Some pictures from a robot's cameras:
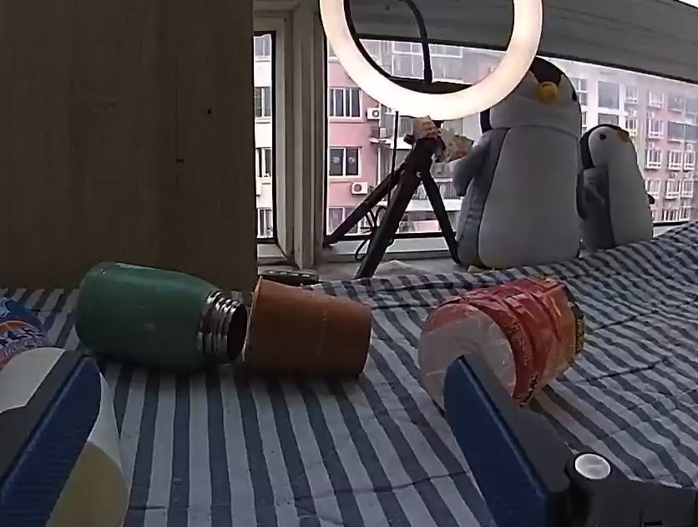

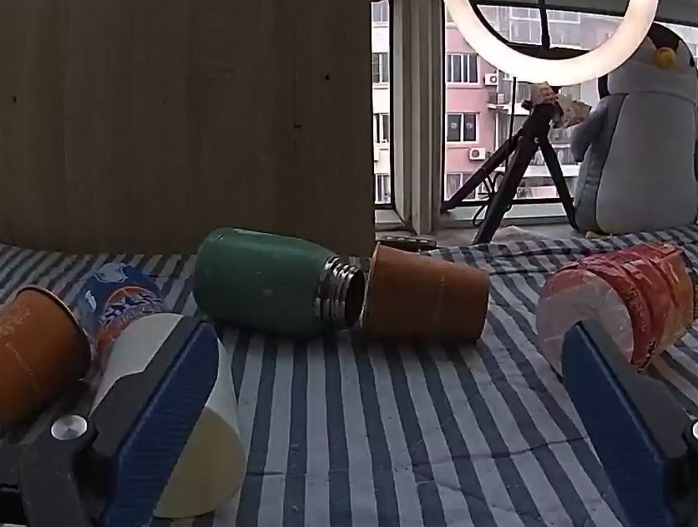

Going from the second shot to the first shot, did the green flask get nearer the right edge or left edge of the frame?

left edge

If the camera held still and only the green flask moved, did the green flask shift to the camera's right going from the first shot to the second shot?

yes

